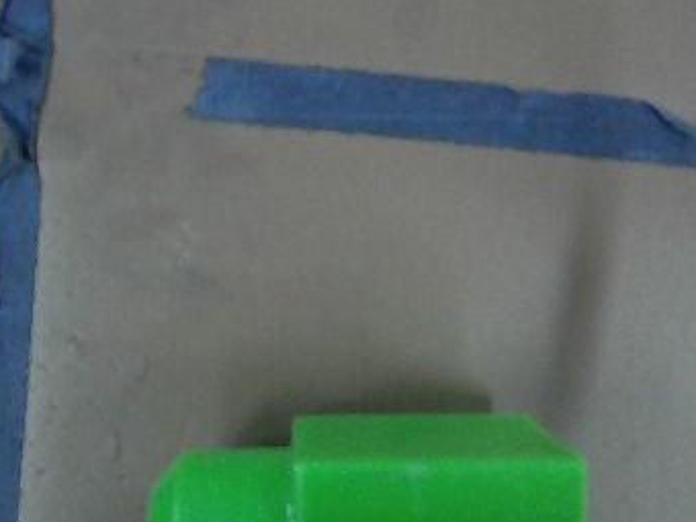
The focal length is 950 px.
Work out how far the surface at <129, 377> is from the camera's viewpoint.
about 15 cm
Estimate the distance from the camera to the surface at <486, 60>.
about 15 cm
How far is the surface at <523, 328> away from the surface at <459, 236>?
about 2 cm
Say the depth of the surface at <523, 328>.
about 16 cm
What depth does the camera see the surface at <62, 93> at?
about 15 cm
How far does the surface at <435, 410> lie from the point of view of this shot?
about 16 cm
